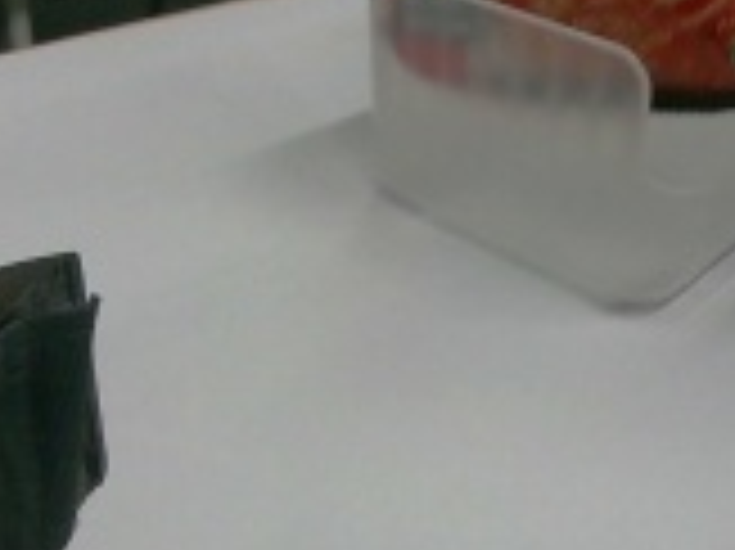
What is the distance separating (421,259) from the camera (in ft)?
1.140

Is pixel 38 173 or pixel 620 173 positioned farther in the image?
pixel 38 173

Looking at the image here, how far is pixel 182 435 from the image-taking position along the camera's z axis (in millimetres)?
268

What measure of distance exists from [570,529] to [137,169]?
23.0 cm

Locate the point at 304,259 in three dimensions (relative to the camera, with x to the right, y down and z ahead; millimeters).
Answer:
(-21, -6, 344)

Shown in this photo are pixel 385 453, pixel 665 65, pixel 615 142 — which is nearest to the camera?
pixel 385 453

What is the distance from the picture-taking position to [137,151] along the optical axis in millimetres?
406

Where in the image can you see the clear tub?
[638,146]

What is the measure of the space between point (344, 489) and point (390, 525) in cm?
1.7

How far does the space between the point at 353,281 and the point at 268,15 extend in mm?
271

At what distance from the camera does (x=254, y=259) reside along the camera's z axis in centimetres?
34.3

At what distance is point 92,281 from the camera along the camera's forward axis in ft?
1.074

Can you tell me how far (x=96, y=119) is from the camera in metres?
0.428

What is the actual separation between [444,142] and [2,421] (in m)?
0.275

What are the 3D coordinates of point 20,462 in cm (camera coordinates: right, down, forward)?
(-2.7, 1.5, 8.2)

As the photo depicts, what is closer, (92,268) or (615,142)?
(615,142)

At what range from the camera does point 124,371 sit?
290 mm

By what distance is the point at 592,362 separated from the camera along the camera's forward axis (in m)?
0.299
